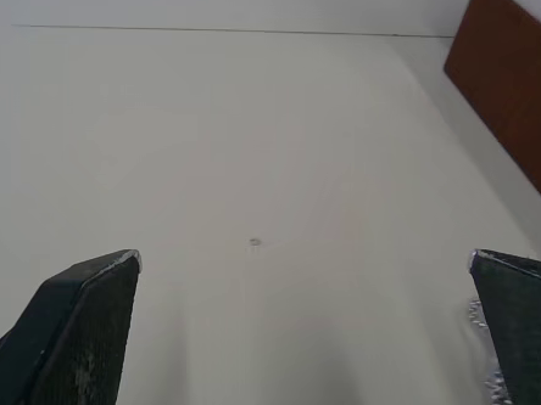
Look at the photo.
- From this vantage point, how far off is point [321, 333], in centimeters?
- approx. 14.1 cm
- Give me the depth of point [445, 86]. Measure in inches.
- approx. 10.1 in
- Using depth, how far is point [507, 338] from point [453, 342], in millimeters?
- approx. 61 mm
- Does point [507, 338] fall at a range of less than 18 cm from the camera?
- yes
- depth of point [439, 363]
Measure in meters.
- approx. 0.138 m
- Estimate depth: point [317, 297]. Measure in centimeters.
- approx. 15.0 cm
